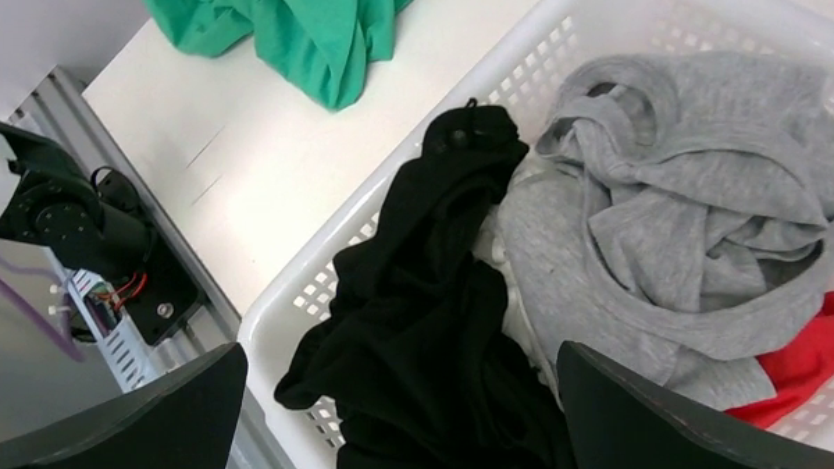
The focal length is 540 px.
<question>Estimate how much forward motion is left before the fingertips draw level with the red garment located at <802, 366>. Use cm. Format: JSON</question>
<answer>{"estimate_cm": 5}</answer>
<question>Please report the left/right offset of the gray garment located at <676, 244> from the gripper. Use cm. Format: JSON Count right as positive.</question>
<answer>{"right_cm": 12}</answer>
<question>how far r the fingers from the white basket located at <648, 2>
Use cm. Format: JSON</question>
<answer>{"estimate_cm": 28}</answer>
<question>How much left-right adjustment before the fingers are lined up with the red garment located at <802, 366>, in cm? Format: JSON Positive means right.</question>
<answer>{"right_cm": 19}</answer>
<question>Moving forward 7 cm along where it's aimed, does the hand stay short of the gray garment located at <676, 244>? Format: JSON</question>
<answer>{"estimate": true}</answer>
